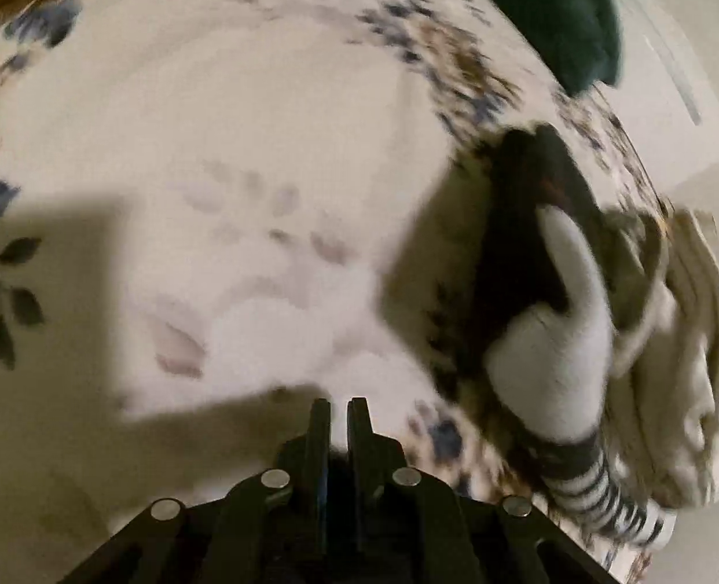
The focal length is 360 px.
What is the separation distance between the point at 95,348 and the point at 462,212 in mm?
208

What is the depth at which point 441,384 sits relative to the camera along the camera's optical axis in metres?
0.17

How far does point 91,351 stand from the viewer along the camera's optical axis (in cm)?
10.0

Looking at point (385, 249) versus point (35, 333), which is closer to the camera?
point (35, 333)

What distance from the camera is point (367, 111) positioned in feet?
0.64

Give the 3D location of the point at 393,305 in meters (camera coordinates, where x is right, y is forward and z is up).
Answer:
(0.016, 0.170, -0.006)

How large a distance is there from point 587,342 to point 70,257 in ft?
0.70

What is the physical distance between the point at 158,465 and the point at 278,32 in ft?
0.79

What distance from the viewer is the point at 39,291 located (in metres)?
0.09

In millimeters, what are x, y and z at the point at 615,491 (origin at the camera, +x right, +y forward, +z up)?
(224, 211, -162)

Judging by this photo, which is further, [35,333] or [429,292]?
[429,292]

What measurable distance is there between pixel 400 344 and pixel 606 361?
0.11 metres

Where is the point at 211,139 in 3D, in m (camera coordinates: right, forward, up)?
(-0.065, 0.142, 0.070)

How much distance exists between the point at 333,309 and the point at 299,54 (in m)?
0.16

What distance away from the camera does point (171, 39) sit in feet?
0.46

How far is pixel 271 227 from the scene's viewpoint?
0.15m

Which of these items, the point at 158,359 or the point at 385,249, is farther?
the point at 385,249

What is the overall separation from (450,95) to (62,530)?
355 mm

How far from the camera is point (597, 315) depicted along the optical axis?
0.13m

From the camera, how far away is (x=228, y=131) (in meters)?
0.15

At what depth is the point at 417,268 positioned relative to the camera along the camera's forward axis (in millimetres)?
183
